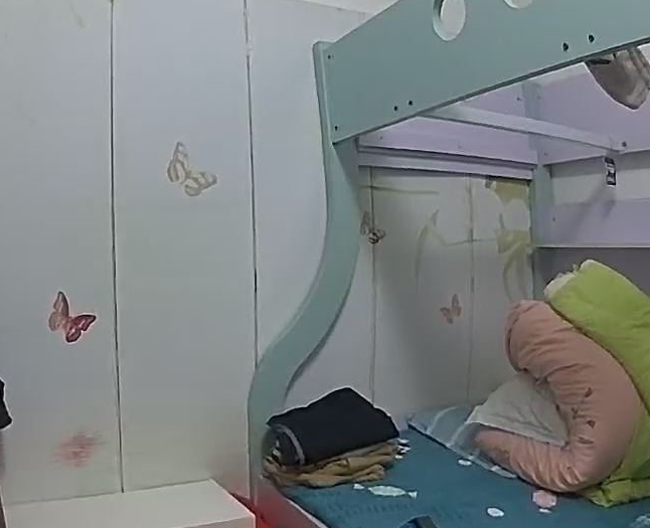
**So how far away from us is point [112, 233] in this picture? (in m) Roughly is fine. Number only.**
1.6

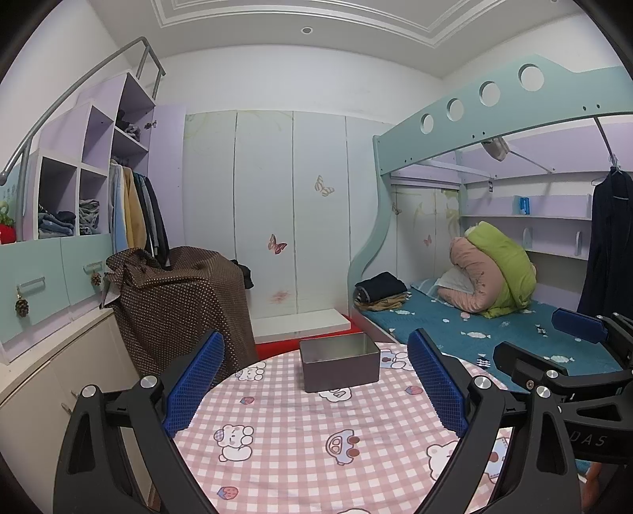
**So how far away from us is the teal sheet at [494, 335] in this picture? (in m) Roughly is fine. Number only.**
1.0

